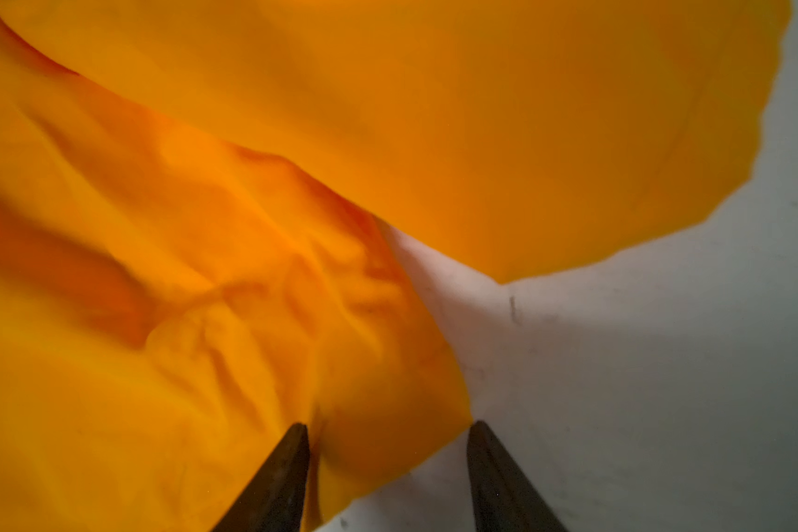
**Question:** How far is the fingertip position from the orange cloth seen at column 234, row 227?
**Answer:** The gap from the gripper tips to the orange cloth seen at column 234, row 227 is around 3.1 in.

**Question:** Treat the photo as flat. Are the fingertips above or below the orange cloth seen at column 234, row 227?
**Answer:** In the photo, the fingertips are below the orange cloth seen at column 234, row 227.

